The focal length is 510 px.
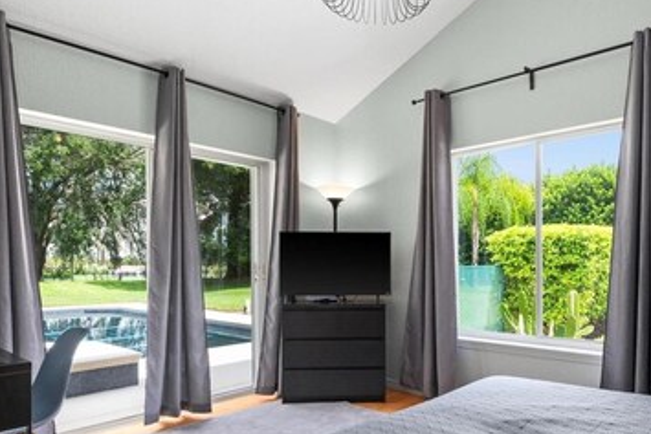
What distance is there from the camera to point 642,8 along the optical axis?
9.63 ft

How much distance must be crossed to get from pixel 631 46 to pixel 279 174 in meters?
2.72

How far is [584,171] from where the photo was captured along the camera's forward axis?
10.8ft

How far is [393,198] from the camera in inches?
171

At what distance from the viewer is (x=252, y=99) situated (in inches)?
171

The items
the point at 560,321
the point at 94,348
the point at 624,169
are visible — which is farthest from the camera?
the point at 94,348

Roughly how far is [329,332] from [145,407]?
1343mm

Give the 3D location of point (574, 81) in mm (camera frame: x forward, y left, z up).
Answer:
(3227, -1646, 885)

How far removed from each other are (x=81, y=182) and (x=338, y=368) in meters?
2.21

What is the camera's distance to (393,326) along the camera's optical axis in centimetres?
432

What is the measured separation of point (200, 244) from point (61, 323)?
104 cm

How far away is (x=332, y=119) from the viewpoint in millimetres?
4871

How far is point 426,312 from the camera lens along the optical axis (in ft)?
12.5

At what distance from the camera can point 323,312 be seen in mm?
3925

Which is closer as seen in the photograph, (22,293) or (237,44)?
(22,293)

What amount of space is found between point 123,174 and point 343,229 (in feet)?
6.10

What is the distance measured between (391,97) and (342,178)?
882 mm

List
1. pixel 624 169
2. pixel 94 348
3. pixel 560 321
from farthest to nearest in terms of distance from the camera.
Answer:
pixel 94 348
pixel 560 321
pixel 624 169

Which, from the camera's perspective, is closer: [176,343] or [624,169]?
[624,169]

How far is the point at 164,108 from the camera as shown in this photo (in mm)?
3730

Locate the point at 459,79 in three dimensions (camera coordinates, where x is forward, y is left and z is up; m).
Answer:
(3.93, -1.06, 1.05)

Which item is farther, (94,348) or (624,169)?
(94,348)

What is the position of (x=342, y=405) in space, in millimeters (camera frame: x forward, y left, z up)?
(3747, -140, -1432)
